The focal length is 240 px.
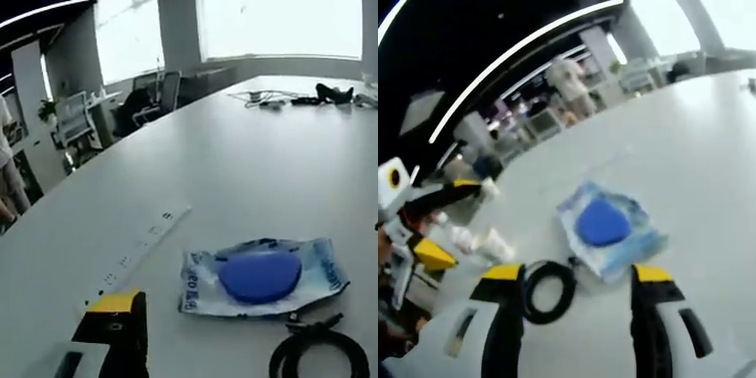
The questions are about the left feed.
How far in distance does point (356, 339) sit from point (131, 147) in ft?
2.824

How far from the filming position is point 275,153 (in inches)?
22.47

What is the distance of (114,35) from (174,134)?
3406 millimetres

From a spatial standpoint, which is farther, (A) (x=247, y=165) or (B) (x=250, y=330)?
(A) (x=247, y=165)

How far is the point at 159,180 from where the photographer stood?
23.62 inches

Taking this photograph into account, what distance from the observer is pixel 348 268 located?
0.254 m

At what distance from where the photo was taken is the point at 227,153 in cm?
62.5

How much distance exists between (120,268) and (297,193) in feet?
1.156

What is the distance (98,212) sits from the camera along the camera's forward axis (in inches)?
21.76

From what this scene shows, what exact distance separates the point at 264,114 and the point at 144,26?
2911 millimetres

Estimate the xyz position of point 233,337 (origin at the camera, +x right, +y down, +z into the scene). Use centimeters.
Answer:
(4.0, 17.3, 23.8)

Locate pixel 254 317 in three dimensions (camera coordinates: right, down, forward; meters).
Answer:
(0.069, 0.155, 0.250)

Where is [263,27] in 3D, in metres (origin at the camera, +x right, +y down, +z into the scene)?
(0.588, -1.592, 1.878)

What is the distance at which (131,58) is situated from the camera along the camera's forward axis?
3.178 metres

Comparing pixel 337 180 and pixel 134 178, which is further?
pixel 134 178

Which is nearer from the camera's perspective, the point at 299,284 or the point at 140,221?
the point at 299,284

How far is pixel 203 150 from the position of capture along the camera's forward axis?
0.678 metres

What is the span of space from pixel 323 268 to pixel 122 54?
153.45 inches

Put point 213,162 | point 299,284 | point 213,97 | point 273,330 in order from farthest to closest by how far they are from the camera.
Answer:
point 213,97 → point 213,162 → point 299,284 → point 273,330

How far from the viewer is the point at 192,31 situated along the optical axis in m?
2.321

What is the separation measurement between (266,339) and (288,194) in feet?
0.919

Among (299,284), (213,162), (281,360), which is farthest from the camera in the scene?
(213,162)

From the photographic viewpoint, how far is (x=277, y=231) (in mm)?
353
